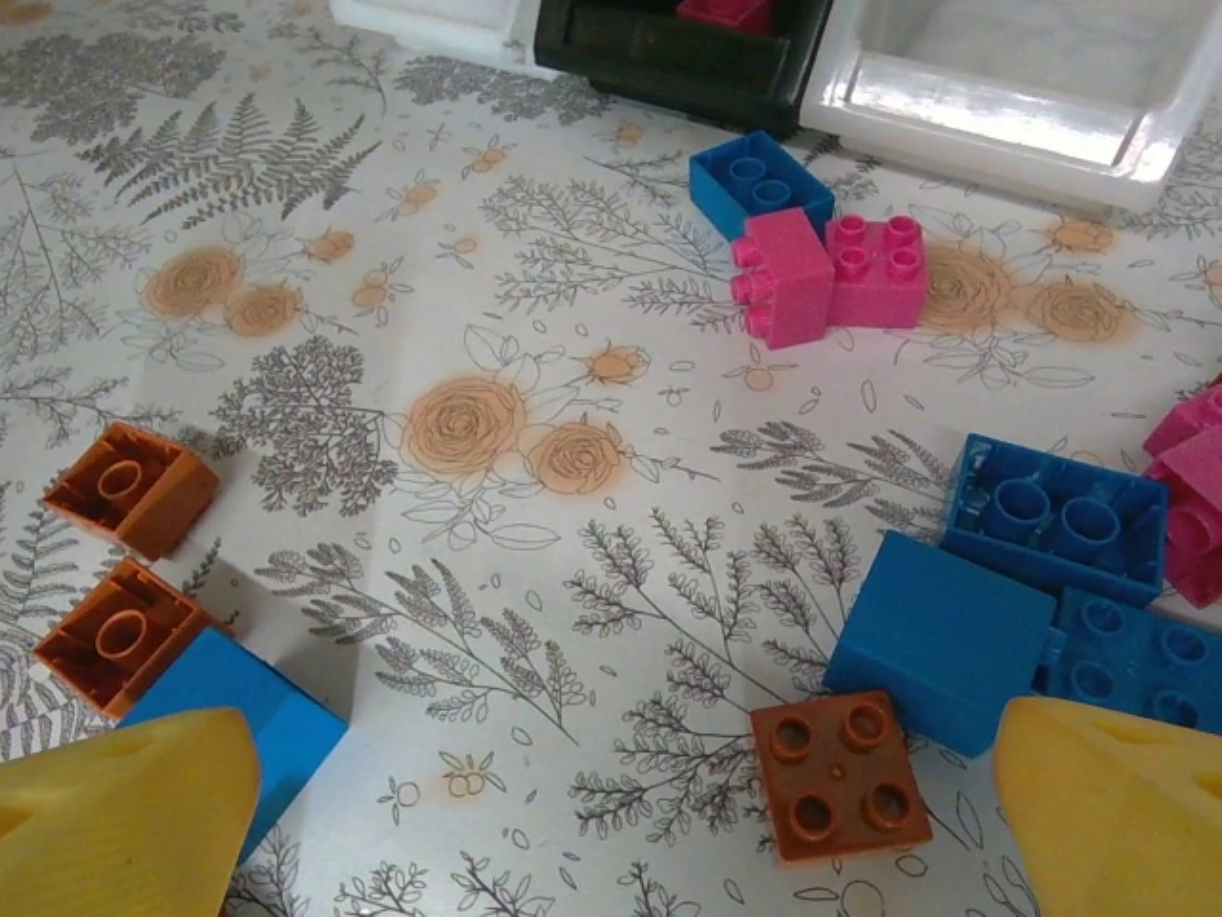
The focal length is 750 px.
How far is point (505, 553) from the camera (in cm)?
21.8
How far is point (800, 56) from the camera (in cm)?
26.8
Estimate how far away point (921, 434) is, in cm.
22.6
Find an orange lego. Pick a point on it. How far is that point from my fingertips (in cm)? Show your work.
Where the fingertips would meet: at (626, 742), depth: about 9.3 cm
Orange lego: at (841, 776), depth: about 15.8 cm
Forward = object depth - fingertip depth = 15.8 - 9.3 = 6.5 cm
Right of the fingertips: about 4.7 cm
Down from the fingertips: about 3.2 cm
Straight-line distance = sqrt(forward^2 + right^2 + down^2) = sqrt(6.5^2 + 4.7^2 + 3.2^2) = 8.6 cm
